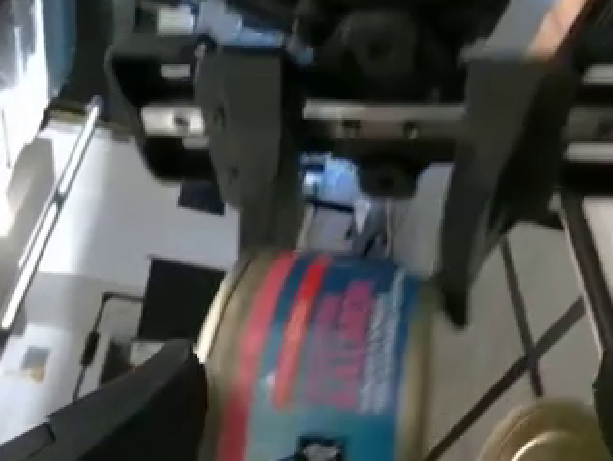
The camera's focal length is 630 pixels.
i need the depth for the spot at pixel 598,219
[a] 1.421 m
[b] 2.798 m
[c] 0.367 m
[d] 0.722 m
[d]

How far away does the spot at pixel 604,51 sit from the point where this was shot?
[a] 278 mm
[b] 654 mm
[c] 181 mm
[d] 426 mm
[c]

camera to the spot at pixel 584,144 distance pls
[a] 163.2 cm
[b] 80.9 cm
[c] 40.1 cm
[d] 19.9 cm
[d]

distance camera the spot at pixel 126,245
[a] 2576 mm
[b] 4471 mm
[b]

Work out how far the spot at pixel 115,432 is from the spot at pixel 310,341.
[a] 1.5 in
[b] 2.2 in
[b]

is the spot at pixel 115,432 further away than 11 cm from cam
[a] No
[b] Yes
[a]

